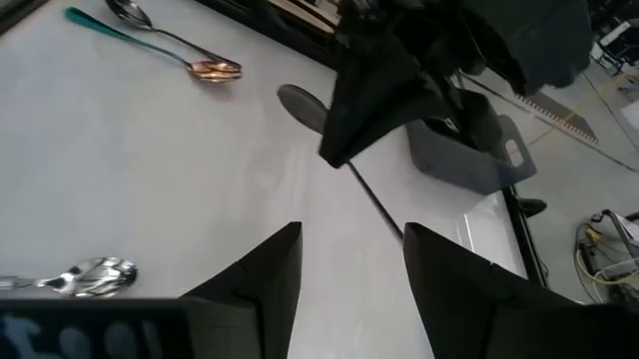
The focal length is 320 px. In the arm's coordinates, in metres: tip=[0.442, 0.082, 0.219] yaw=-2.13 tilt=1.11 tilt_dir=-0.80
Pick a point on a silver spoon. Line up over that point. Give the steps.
Silver spoon: pixel (103, 275)
Going straight down, the gripper lands at: (219, 357)
Gap right in the image ≈ -0.098 m
Gap up in the image ≈ 0.040 m
Image right, in the arm's axes = (cos(yaw), sin(yaw)) = (cos(-2.13), sin(-2.13)) = (-0.531, -0.848)
Image up, in the arm's axes = (-sin(yaw), cos(yaw)) = (0.848, -0.531)
Move = gap right × image right + gap up × image up = -0.098 × (-0.531, -0.848) + 0.040 × (0.848, -0.531) = (0.086, 0.062) m
Target = tip + move = (0.442, 0.082) + (0.086, 0.062) = (0.528, 0.144) m
Length of the move = √(0.086² + 0.062²) = 0.106 m
Lined up before the move (within 0.02 m)? 0.106 ≥ 0.02, so no
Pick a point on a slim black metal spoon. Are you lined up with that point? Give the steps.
Slim black metal spoon: pixel (305, 108)
Going straight down, the gripper lands at: (219, 357)
Gap right in the image ≈ 0.050 m
Gap up in the image ≈ 0.329 m
Image right, in the arm's axes = (cos(yaw), sin(yaw)) = (cos(-2.13), sin(-2.13)) = (-0.531, -0.848)
Image up, in the arm's axes = (-sin(yaw), cos(yaw)) = (0.848, -0.531)
Move = gap right × image right + gap up × image up = 0.050 × (-0.531, -0.848) + 0.329 × (0.848, -0.531) = (0.252, -0.217) m
Target = tip + move = (0.442, 0.082) + (0.252, -0.217) = (0.694, -0.135) m
Length of the move = √(0.252² + (-0.217)²) = 0.333 m
Lined up (within 0.02 m)? 0.333 ≥ 0.02, so no
